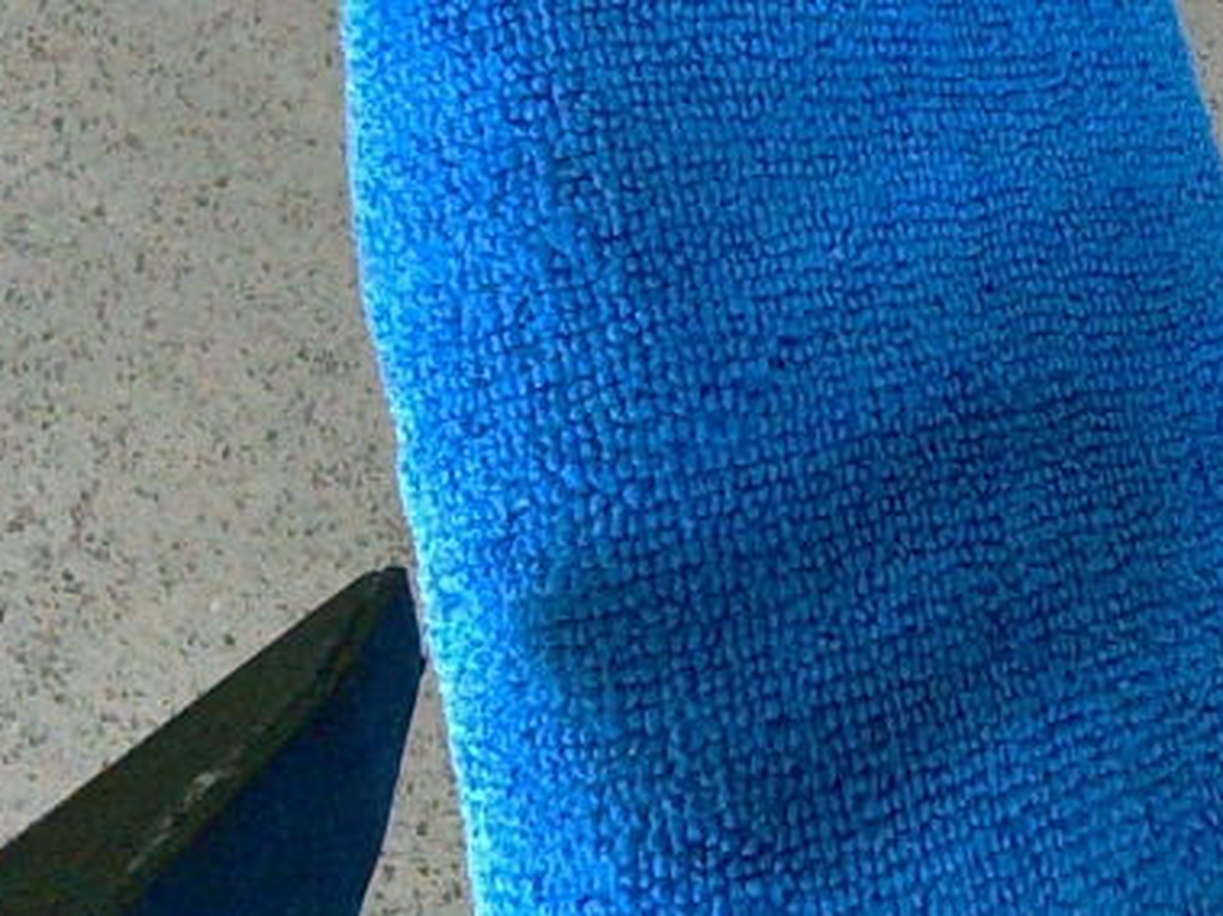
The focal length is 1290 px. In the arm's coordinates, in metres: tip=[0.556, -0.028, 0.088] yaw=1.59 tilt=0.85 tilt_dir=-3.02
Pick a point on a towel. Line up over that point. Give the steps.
Towel: pixel (927, 753)
Spot straight below the gripper: (918, 643)
Offset right in the picture: about 0.001 m
Offset up in the picture: about -0.009 m
Picture right, in the arm's axes = (cos(yaw), sin(yaw)) = (cos(1.59), sin(1.59)) = (-0.019, 1.000)
Picture up, in the arm's axes = (-sin(yaw), cos(yaw)) = (-1.000, -0.019)
Move = offset right * picture right + offset up * picture up = 0.001 * (-0.019, 1.000) + (-0.009) * (-1.000, -0.019) = (0.009, 0.001) m
Goal = tip + move = (0.556, -0.028) + (0.009, 0.001) = (0.565, -0.027) m
Length of the move = sqrt(0.009^2 + 0.001^2) = 0.009 m
Lined up already (within 0.02 m)? 0.009 < 0.02, so yes
